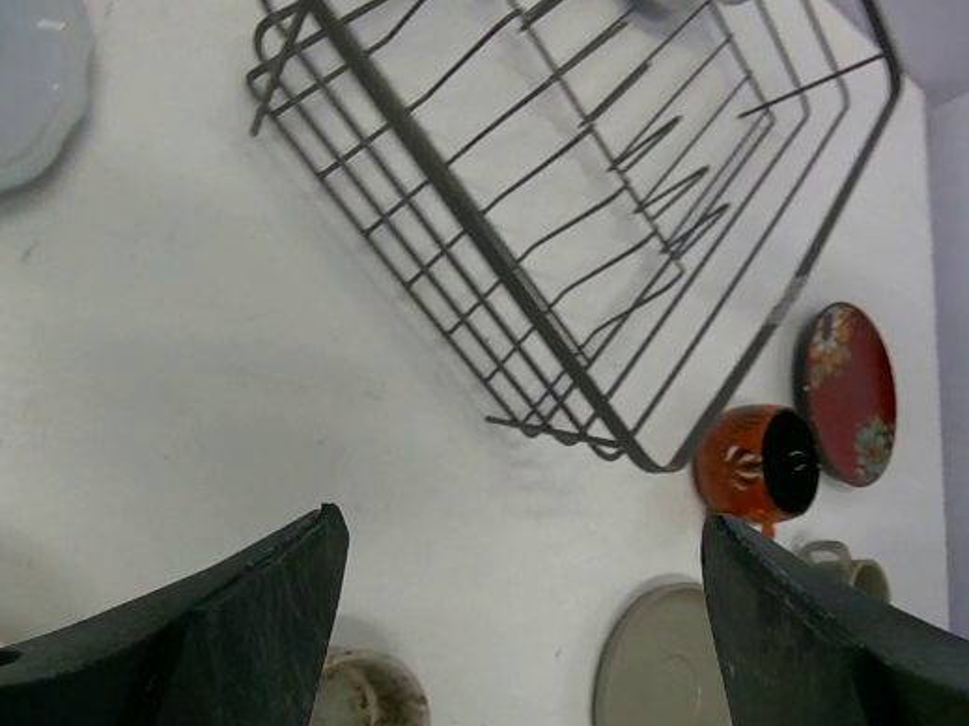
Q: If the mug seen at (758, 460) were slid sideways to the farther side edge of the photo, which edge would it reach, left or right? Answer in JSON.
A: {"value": "left"}
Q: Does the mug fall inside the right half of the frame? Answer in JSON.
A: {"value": "yes"}
